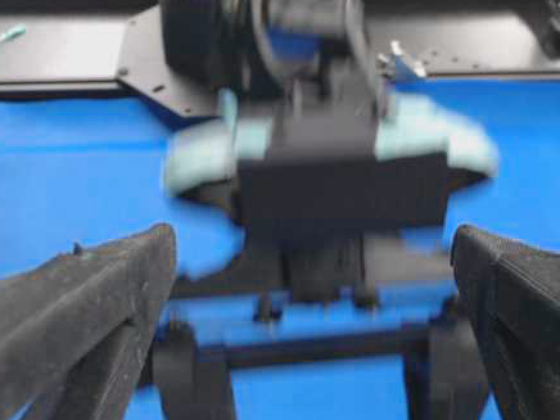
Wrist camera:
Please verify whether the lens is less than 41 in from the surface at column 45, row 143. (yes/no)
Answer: Yes
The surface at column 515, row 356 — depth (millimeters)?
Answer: 135 mm
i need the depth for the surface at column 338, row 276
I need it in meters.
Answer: 0.256 m
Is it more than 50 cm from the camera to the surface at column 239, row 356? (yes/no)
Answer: No
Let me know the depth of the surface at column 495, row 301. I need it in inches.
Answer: 5.3 in
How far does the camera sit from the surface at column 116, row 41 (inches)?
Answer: 29.4 in
